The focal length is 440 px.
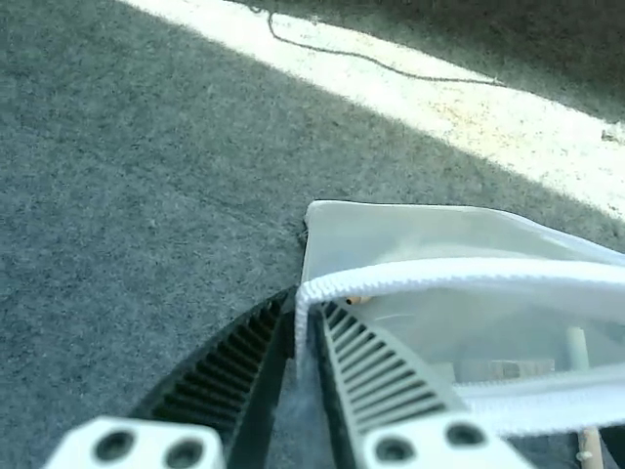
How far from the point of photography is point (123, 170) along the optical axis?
1.046ft

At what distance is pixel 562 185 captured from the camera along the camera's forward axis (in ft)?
1.06

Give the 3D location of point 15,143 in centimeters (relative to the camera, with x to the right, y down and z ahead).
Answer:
(-21.6, -6.6, 32.2)

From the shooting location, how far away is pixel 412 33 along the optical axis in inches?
13.92

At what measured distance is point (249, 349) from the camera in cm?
10.6

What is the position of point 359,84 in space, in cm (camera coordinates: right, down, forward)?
(3.7, -11.4, 34.1)

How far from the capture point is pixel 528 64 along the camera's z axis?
1.144 ft

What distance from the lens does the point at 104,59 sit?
0.34 meters

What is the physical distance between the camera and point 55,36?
1.131ft

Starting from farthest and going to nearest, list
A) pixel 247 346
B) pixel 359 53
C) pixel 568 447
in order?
pixel 359 53 → pixel 568 447 → pixel 247 346

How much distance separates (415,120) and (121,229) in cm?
22.8

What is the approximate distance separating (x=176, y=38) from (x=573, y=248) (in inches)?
13.14

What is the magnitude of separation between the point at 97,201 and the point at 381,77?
0.753 ft

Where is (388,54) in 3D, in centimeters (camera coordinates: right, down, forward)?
(6.0, -14.0, 34.8)

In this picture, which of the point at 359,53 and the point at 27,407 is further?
the point at 359,53

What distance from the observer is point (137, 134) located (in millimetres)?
326

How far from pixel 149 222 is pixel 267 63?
15.0 cm

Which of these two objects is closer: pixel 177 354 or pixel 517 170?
pixel 177 354

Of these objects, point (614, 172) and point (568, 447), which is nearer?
point (568, 447)

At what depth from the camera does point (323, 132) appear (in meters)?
0.33

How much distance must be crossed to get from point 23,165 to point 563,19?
0.43 metres

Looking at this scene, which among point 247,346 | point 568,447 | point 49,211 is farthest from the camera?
point 49,211

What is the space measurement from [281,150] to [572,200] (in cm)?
21.4
